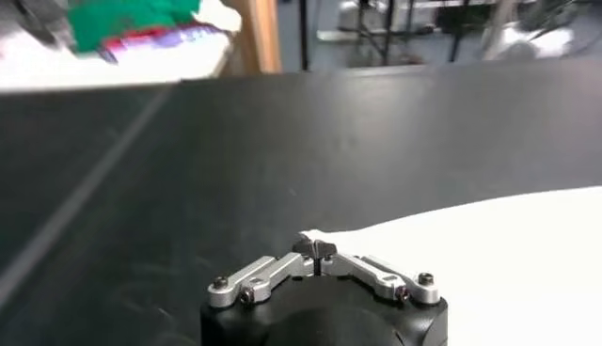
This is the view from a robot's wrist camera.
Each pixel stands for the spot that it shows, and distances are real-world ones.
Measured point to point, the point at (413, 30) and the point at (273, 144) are 364.5 cm apart.
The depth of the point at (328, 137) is 34.7 cm.
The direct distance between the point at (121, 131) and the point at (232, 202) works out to 21.4 cm.
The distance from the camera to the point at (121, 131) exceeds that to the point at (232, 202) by 11.1 cm.
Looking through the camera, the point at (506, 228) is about 24.7 cm away.
